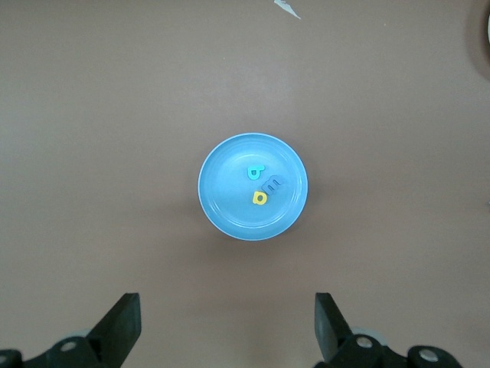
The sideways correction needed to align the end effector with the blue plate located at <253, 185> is 0.020 m right.
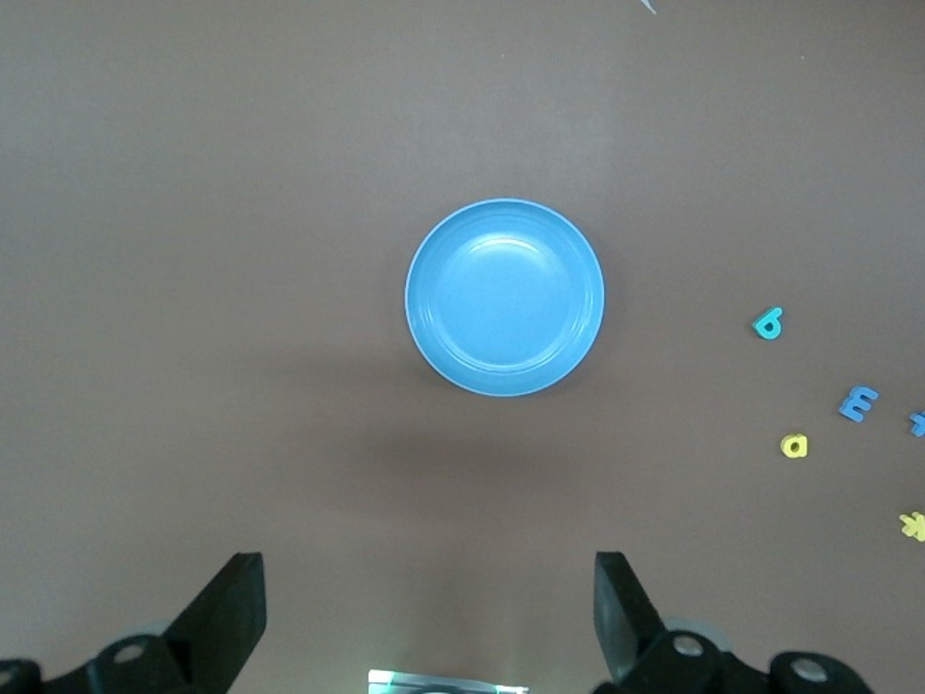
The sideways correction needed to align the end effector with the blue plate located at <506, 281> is 0.050 m right.
